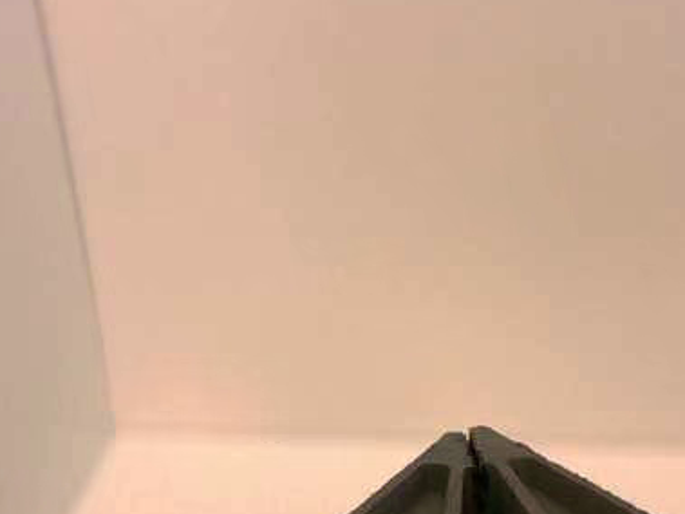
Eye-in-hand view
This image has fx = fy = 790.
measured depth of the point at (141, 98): 23 in
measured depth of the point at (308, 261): 24 in
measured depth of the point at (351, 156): 23 in
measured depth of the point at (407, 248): 24 in
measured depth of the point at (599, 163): 22 in
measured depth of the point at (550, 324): 24 in
